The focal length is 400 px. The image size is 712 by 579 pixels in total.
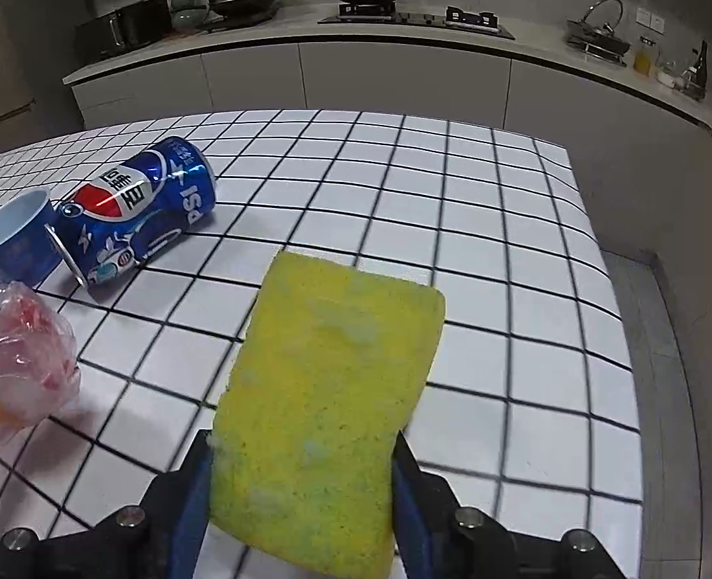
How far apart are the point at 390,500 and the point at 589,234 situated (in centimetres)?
26.3

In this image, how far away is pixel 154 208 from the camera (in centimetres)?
22.0

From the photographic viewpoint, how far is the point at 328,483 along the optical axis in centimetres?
9.4

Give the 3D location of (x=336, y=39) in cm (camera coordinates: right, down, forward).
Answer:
(-3.7, -94.3, 128.5)

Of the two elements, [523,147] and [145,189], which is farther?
[523,147]

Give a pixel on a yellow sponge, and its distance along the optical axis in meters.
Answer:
(325, 403), 0.108 meters

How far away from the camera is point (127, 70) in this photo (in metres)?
1.459

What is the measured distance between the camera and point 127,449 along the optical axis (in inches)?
5.89

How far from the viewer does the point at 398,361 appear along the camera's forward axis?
0.386ft

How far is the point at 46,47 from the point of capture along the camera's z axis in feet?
4.486

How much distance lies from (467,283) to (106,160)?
0.411 m

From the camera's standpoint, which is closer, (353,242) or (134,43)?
(353,242)

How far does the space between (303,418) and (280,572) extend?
2.79 inches

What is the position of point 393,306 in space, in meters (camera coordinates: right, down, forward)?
(0.012, 0.005, 0.130)

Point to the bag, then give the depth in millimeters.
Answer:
(7, 370), 108 millimeters

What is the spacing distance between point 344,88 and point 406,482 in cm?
156.1

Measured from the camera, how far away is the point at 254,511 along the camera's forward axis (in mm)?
93

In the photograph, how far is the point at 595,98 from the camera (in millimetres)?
1143

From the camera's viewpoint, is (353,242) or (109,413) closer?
(109,413)
